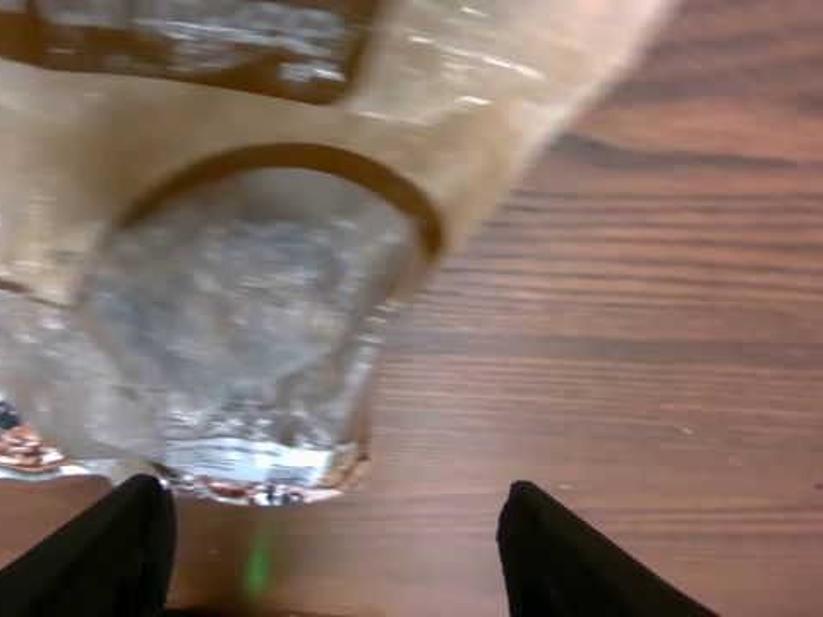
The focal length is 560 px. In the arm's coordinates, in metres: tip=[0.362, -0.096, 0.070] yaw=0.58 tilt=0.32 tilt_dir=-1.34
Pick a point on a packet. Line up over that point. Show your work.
Packet: pixel (191, 172)
Going straight down, the gripper lands at: (352, 319)
Error right in the picture ≈ -0.031 m
Error up in the picture ≈ 0.036 m
Picture right, in the arm's axes = (cos(yaw), sin(yaw)) = (cos(0.58), sin(0.58)) = (0.836, 0.548)
Picture up, in the arm's axes = (-sin(yaw), cos(yaw)) = (-0.548, 0.836)
Move = error right × picture right + error up × picture up = -0.031 × (0.836, 0.548) + 0.036 × (-0.548, 0.836) = (-0.046, 0.013) m
Target = tip + move = (0.362, -0.096) + (-0.046, 0.013) = (0.316, -0.083) m
Distance to move = √((-0.046)² + 0.013²) = 0.048 m
Lined up to begin with (within 0.02 m)? 0.048 ≥ 0.02, so no
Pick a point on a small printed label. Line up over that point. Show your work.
Small printed label: pixel (275, 48)
Going straight down, the gripper lands at: (352, 319)
Error right in the picture ≈ -0.015 m
Error up in the picture ≈ 0.058 m
Picture right, in the arm's axes = (cos(yaw), sin(yaw)) = (cos(0.58), sin(0.58)) = (0.836, 0.548)
Picture up, in the arm's axes = (-sin(yaw), cos(yaw)) = (-0.548, 0.836)
Move = error right × picture right + error up × picture up = -0.015 × (0.836, 0.548) + 0.058 × (-0.548, 0.836) = (-0.044, 0.040) m
Target = tip + move = (0.362, -0.096) + (-0.044, 0.040) = (0.318, -0.056) m
Distance to move = √((-0.044)² + 0.040²) = 0.059 m
Lined up to begin with (within 0.02 m)? 0.059 ≥ 0.02, so no
